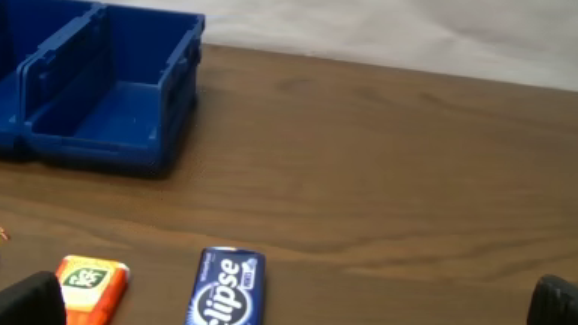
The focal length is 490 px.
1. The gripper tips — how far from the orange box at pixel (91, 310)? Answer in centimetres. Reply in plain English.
The orange box at pixel (91, 310) is located 4.1 cm from the end effector's fingertips.
